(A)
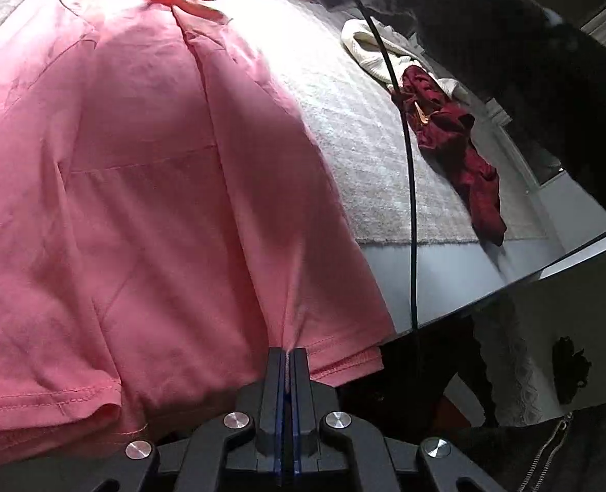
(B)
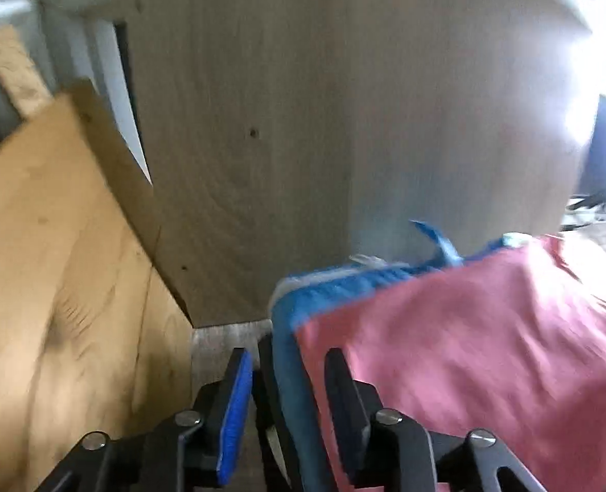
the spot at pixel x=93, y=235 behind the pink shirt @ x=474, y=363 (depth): 2.6 inches
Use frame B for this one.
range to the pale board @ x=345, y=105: 9.9 inches
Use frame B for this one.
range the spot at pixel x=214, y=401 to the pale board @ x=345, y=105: 9.6 inches
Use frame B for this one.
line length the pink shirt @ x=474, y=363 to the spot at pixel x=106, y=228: 10.6 inches
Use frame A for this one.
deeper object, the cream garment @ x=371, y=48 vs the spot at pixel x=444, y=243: the cream garment @ x=371, y=48
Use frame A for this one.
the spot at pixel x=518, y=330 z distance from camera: 28.4 inches
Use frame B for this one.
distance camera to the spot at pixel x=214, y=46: 8.1 inches
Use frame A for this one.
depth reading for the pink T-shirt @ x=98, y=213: 4.8 inches
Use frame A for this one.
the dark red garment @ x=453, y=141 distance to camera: 14.5 inches
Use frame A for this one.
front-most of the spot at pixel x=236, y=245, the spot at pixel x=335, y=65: the spot at pixel x=236, y=245
